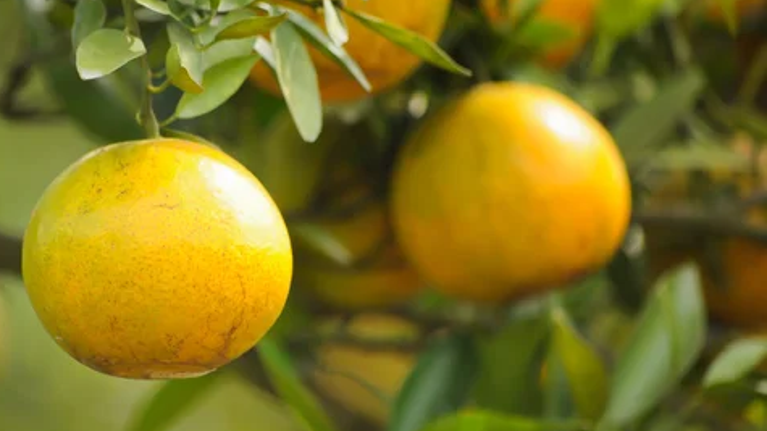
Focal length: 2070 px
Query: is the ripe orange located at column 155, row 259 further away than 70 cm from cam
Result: no
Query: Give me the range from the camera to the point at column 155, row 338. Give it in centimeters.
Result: 54.0 cm
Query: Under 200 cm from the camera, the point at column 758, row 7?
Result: yes
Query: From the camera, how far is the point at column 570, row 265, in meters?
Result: 0.734 m
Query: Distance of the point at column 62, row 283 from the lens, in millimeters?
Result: 541 mm
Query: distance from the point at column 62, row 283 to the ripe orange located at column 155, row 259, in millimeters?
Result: 26 mm
